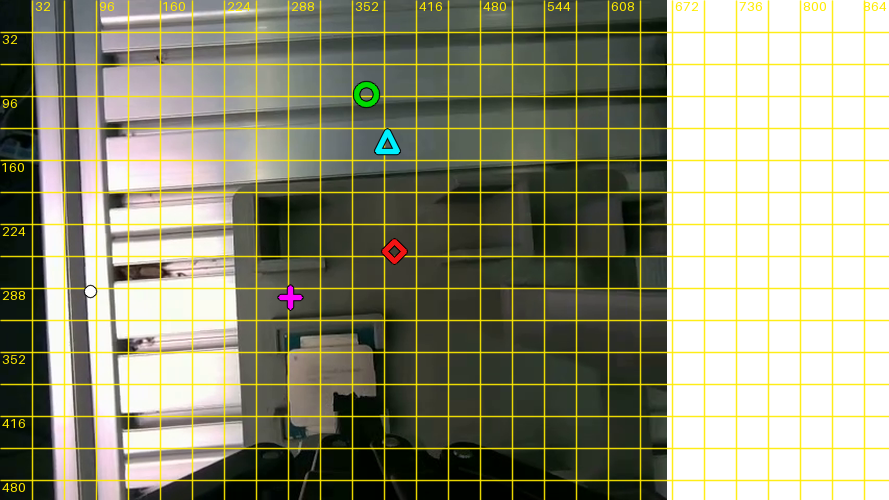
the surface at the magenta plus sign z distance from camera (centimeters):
22
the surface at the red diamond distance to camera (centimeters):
22
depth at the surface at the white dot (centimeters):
22
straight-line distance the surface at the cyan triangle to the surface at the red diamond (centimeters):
6
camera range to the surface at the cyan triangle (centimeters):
23
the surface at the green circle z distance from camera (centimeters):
23
